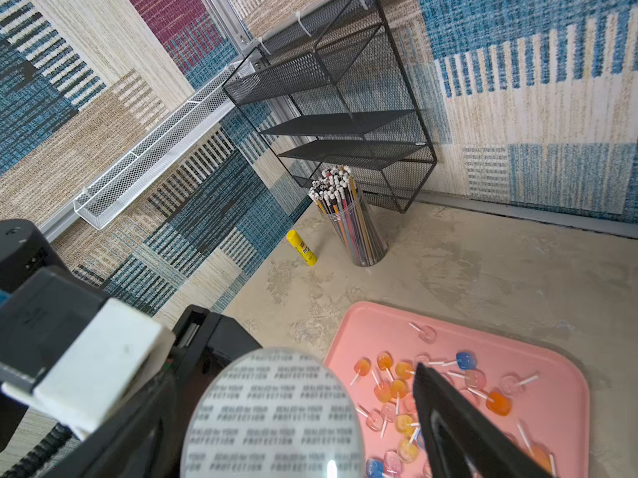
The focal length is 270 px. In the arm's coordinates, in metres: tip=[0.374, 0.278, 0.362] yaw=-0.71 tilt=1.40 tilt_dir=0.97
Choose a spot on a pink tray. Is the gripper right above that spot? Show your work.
Pink tray: pixel (553, 404)
Going straight down, the gripper lands at: (297, 388)
Gap right in the picture ≈ 0.126 m
Gap up in the picture ≈ 0.086 m (as if seen from straight overhead; perspective puts the point's pixel below the landing spot)
Picture right, in the arm's axes = (cos(yaw), sin(yaw)) = (cos(-0.71), sin(-0.71)) = (0.758, -0.652)
Picture up, in the arm's axes = (-sin(yaw), cos(yaw)) = (0.652, 0.758)
Move = gap right * picture right + gap up * picture up = 0.126 * (0.758, -0.652) + 0.086 * (0.652, 0.758) = (0.152, -0.017) m
Target = tip + move = (0.374, 0.278) + (0.152, -0.017) = (0.526, 0.261) m
Distance to move = sqrt(0.152^2 + (-0.017)^2) = 0.153 m
Lined up (within 0.02 m)? 0.153 >= 0.02, so no
